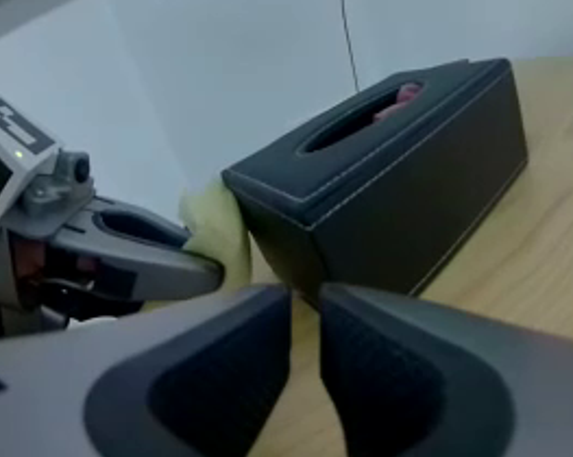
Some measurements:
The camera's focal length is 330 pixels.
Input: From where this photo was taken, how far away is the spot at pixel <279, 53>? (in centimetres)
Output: 86.2 centimetres
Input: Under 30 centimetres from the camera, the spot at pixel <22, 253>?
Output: yep
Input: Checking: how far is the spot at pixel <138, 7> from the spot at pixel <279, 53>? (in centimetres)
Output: 43.1 centimetres
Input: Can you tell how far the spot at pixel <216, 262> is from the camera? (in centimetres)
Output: 22.1 centimetres
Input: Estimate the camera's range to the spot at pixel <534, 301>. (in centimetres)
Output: 15.6 centimetres
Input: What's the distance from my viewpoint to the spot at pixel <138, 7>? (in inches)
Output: 28.1 inches
